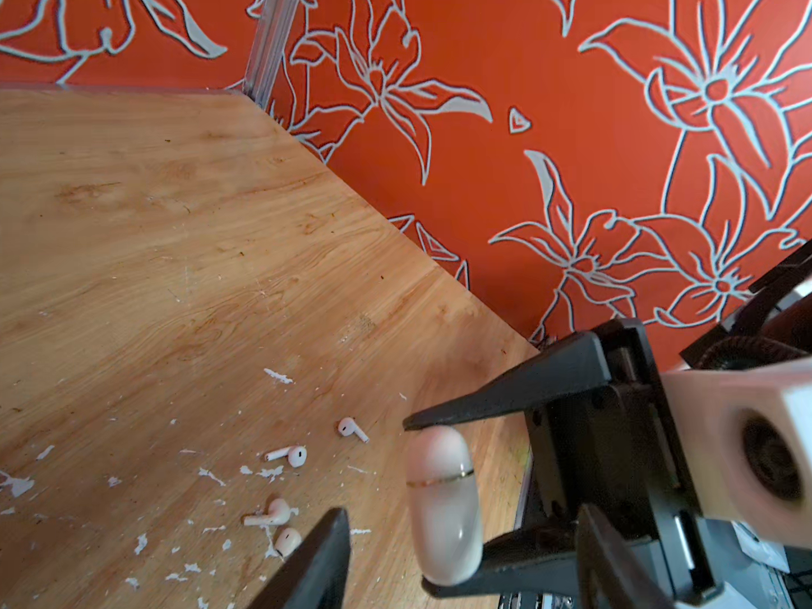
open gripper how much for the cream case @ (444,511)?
Around 2.2 cm, I'd say.
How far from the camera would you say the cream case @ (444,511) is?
About 11.5 cm from the camera.
